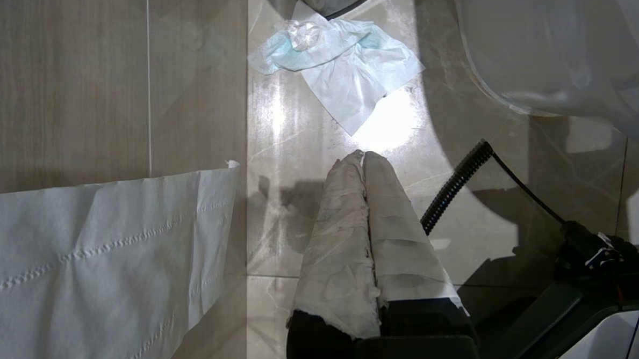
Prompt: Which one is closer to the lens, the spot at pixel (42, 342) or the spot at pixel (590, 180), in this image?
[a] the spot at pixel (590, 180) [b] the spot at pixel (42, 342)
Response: b

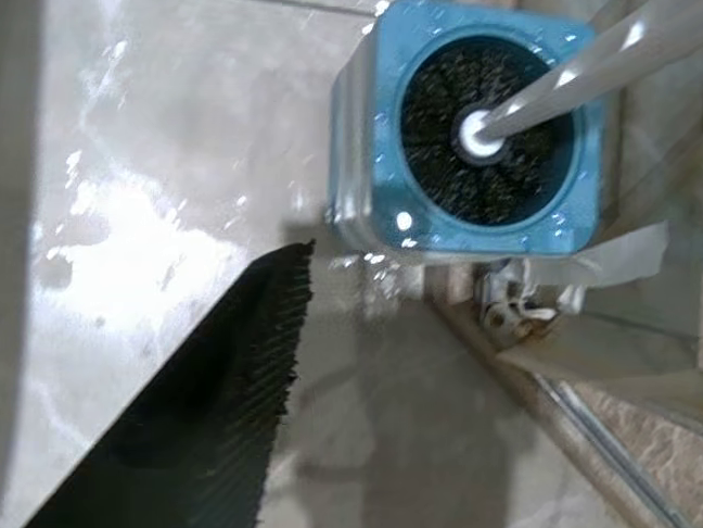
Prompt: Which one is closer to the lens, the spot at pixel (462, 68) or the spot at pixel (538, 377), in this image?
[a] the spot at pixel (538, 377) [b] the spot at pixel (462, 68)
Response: b

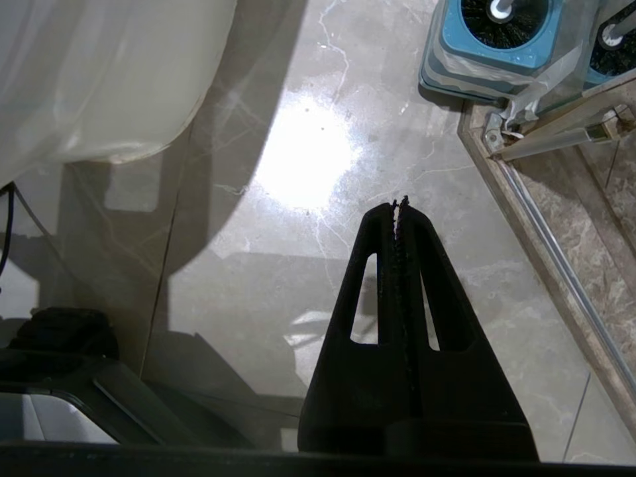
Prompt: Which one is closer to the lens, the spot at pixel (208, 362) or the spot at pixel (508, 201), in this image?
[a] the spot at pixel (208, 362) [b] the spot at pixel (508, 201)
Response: b

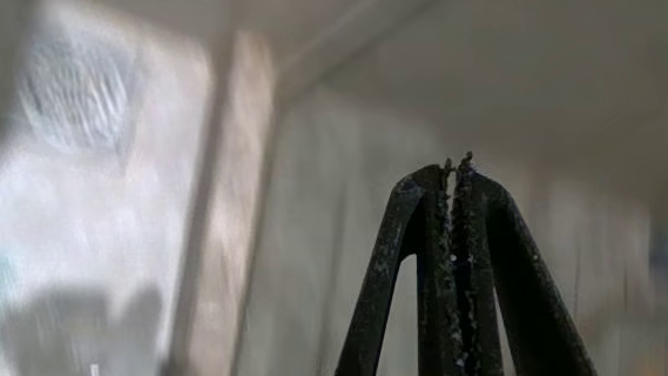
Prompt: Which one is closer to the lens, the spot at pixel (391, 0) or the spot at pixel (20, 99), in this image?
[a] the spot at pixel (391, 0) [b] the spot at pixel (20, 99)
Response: a

